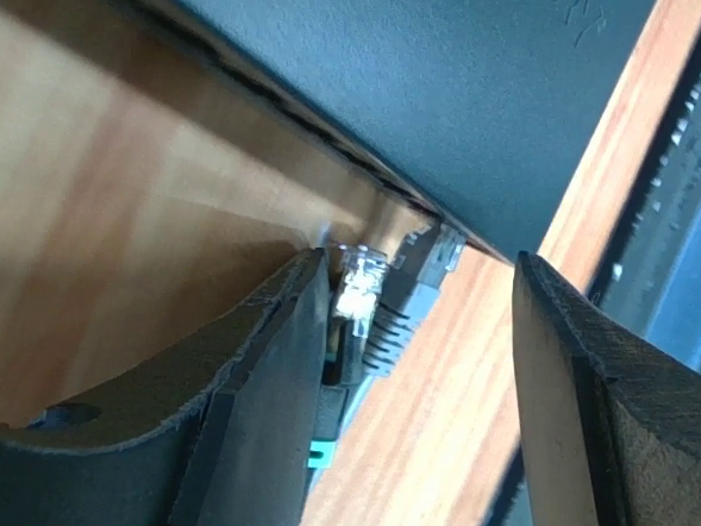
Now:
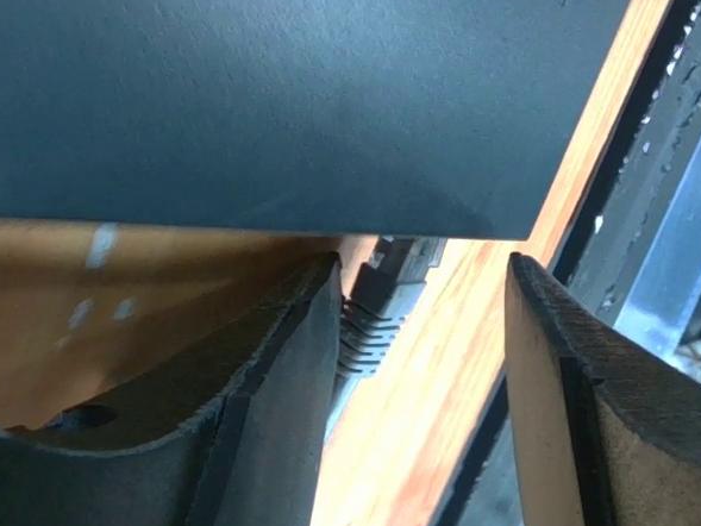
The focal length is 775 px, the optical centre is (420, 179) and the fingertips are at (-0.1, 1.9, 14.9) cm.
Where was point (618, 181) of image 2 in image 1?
[633, 234]
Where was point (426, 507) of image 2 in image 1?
out of view
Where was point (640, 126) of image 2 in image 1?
[652, 188]
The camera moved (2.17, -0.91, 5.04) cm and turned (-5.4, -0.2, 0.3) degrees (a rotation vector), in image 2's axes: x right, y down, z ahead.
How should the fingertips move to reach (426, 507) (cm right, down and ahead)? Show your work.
Match in image 1: out of view, so can't triangulate
Estimated depth ~ 28.5 cm
Right of the camera = (x - centre x) * depth / focal length = (426 - 420) * 28.5 / 775 = 0.2 cm
Down from the camera = (y - centre y) * depth / focal length = (507 - 179) * 28.5 / 775 = 12.1 cm
From the fingertips = (right, down, depth) - fingertips = (0.2, 12.1, 28.5) - (-0.1, 1.9, 14.9) = (0.3, 10.2, 13.6) cm
Between the fingers? no
